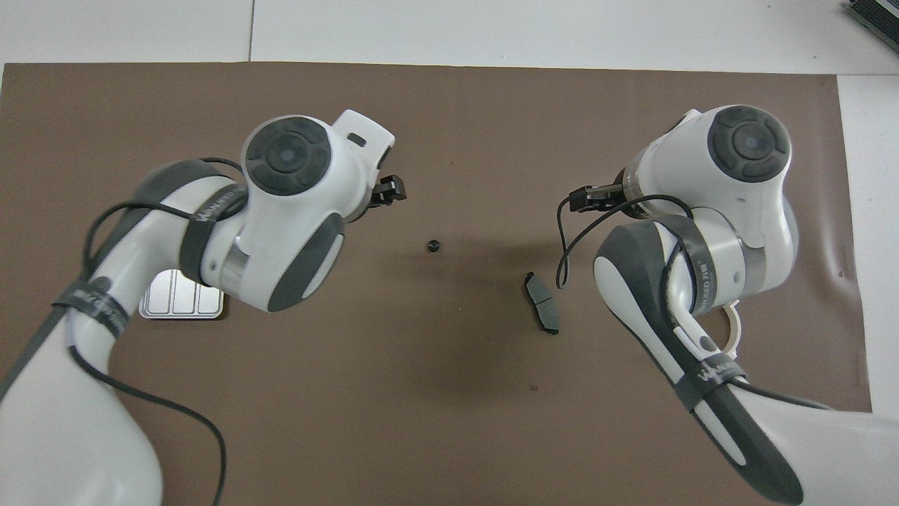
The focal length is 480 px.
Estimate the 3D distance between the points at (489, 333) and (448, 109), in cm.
43.1
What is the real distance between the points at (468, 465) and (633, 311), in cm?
51.4
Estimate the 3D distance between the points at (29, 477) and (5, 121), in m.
0.93
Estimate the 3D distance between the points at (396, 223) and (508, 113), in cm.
30.3
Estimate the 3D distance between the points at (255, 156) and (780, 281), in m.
0.48
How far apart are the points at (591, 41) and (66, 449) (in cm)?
98.7
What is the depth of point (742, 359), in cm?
85.8
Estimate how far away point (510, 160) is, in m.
0.90
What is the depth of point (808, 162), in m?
0.91
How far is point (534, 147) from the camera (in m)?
0.91
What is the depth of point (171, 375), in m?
0.84
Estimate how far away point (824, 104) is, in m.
0.93
